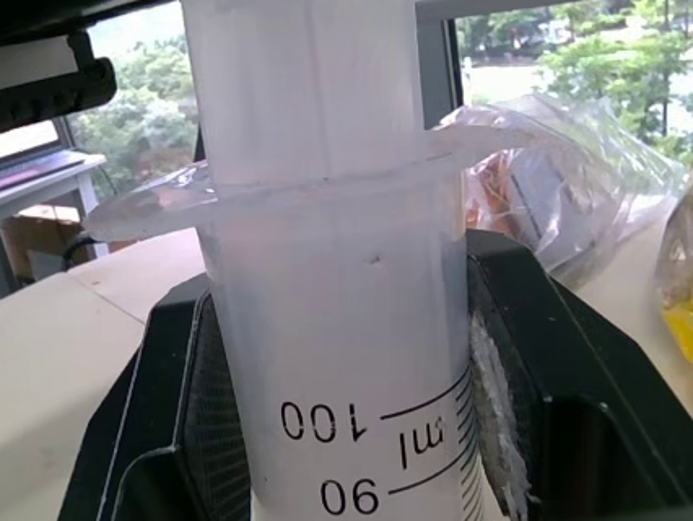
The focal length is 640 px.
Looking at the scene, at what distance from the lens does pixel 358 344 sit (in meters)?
0.07

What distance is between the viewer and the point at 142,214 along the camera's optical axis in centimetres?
7.5

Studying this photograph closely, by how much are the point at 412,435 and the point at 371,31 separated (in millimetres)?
48

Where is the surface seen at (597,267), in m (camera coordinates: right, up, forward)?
(0.147, -0.004, 0.394)

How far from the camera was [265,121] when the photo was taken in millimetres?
70

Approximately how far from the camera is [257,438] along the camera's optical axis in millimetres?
82

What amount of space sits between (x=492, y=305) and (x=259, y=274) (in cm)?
2.7

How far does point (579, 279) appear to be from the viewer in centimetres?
39.6

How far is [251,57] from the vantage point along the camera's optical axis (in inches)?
2.68

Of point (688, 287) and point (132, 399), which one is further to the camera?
point (688, 287)

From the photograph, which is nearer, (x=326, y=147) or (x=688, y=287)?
(x=326, y=147)

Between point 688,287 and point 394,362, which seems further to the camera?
point 688,287

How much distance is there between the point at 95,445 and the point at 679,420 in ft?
0.19

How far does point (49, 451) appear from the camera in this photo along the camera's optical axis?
1.100ft

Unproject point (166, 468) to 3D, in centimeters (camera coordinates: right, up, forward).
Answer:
(-1.7, -2.0, 6.0)

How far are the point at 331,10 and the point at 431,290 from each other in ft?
0.11

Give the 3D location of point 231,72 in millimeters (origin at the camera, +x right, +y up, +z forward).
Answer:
(-13, 21, 69)

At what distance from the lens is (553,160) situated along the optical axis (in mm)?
378

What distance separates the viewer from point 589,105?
42.3 cm

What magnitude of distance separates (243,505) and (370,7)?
5.9 centimetres
